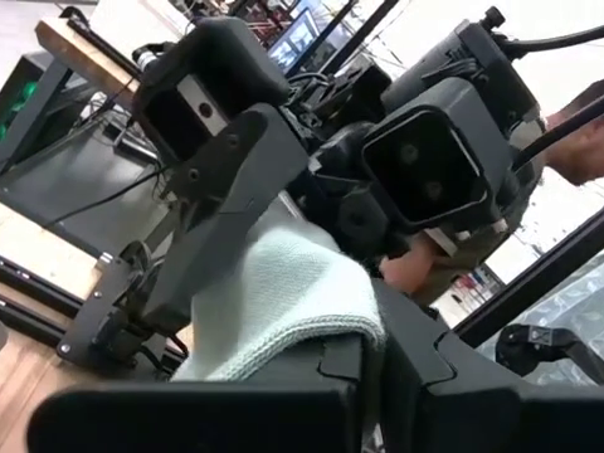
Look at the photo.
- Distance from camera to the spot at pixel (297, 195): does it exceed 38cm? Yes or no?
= No
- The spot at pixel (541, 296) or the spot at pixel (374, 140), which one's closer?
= spot at pixel (374, 140)
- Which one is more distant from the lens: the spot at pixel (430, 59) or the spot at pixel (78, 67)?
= spot at pixel (78, 67)
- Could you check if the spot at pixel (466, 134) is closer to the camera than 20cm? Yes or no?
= Yes
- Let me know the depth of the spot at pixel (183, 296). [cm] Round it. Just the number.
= 13
